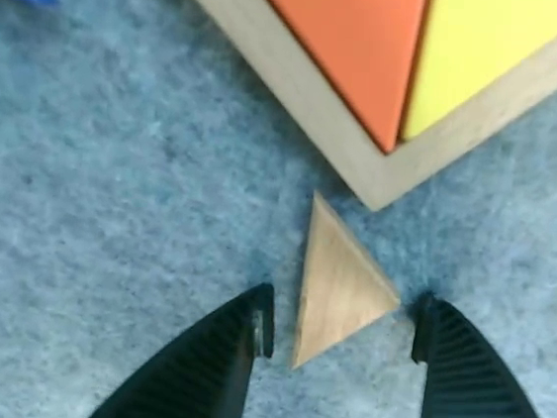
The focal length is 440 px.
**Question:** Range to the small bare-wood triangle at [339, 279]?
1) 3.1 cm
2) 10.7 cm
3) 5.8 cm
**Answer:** 2

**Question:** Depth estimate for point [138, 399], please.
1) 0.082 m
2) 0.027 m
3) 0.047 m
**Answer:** 1

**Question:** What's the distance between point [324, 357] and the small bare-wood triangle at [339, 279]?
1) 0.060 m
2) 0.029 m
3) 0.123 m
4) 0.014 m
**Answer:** 2

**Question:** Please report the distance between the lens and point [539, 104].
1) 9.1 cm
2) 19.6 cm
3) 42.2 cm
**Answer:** 1

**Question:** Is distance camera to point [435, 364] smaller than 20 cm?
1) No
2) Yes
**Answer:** 2

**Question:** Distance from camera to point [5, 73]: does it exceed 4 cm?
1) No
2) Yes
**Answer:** 2

